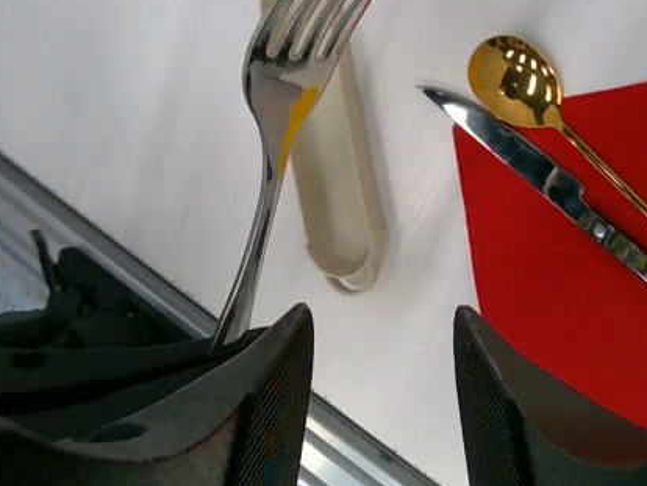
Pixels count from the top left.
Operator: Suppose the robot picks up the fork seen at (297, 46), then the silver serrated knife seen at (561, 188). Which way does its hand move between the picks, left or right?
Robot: right
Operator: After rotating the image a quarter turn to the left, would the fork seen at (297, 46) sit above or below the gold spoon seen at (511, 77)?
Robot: below
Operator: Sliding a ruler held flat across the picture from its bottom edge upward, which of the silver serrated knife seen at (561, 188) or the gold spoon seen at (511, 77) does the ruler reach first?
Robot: the silver serrated knife
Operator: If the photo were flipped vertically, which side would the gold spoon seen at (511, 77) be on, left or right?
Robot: right
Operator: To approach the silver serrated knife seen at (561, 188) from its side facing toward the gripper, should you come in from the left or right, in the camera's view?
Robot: left
